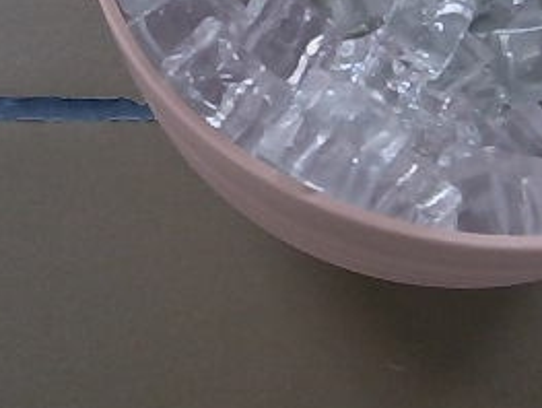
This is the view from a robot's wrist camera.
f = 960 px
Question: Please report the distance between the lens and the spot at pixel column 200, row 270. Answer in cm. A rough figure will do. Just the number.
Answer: 32

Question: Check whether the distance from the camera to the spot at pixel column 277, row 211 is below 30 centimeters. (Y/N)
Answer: Y.

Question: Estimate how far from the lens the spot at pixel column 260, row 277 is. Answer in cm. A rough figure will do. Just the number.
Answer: 32

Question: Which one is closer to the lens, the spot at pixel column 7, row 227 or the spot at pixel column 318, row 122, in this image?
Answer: spot at pixel column 318, row 122

